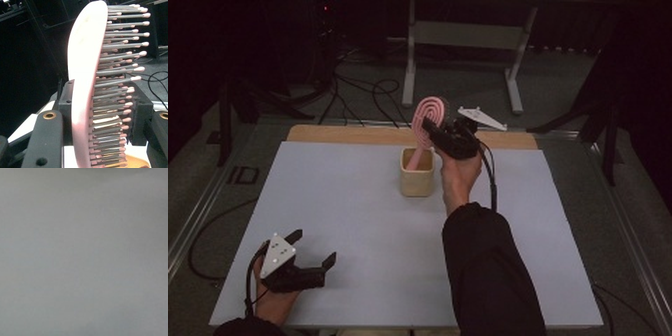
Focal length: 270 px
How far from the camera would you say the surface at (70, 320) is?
6.5 inches

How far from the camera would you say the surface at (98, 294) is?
7.2 inches

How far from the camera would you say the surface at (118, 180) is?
12.1 inches

